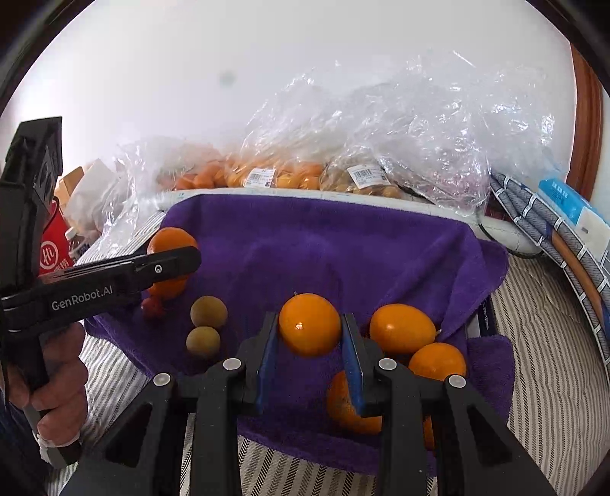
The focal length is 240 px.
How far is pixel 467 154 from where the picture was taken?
0.657 ft

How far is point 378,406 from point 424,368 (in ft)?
0.168

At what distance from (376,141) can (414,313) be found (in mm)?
242

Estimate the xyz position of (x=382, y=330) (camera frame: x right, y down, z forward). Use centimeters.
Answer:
(4.3, 4.1, 12.8)

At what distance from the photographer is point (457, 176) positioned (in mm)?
216

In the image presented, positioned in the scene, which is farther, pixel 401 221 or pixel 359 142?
pixel 359 142

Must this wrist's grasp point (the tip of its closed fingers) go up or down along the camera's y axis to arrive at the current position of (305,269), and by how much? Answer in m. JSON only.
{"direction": "up", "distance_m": 0.028}

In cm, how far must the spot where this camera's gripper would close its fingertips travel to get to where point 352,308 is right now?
4.8

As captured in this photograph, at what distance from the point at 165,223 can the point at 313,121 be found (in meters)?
0.262

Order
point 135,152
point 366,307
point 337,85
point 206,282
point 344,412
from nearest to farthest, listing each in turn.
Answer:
point 344,412 → point 366,307 → point 206,282 → point 135,152 → point 337,85

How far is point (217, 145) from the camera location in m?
0.405

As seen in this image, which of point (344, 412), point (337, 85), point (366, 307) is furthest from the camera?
point (337, 85)

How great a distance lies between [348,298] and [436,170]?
0.189 meters

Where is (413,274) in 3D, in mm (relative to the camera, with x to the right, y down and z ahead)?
(84, 12, 175)

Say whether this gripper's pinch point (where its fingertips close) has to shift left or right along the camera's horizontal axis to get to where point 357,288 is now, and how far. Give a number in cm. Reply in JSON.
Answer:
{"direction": "right", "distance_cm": 3.6}

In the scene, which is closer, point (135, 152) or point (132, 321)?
point (132, 321)

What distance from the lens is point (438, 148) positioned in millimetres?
234

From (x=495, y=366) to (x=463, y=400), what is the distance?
0.074 meters

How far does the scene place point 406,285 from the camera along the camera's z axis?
0.170m

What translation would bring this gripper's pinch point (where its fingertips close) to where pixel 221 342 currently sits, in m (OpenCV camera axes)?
(-0.066, 0.024, 0.028)

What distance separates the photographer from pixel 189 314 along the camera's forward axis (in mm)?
176

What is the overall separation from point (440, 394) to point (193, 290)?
0.205 meters

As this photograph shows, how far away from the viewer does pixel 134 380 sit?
0.132 meters

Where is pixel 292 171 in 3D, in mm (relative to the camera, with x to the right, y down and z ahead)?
(-25, -127, 319)

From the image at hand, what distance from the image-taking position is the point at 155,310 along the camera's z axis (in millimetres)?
163

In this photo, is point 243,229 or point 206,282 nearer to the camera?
point 206,282

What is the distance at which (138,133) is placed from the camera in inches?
16.67
